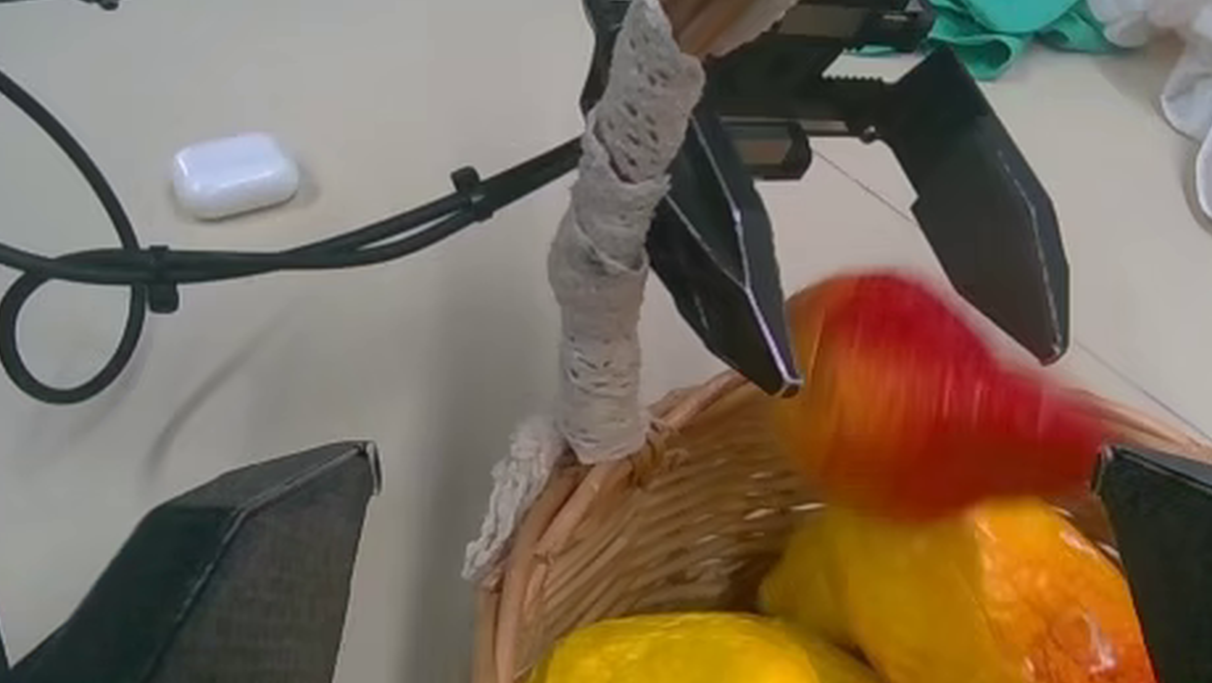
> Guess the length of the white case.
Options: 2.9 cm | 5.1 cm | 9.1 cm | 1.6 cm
5.1 cm
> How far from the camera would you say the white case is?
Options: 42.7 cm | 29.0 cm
42.7 cm
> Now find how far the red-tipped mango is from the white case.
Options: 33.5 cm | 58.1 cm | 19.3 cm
33.5 cm
